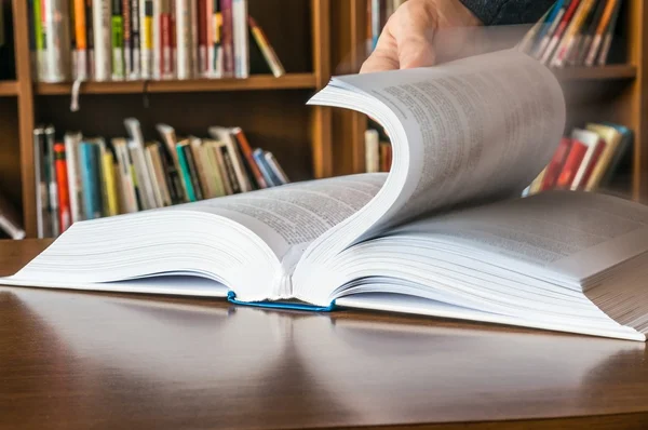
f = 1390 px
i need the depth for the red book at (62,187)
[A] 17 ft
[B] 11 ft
B
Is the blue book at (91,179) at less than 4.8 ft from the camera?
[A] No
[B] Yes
A
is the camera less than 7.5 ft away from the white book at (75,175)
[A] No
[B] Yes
A
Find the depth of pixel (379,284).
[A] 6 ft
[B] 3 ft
A
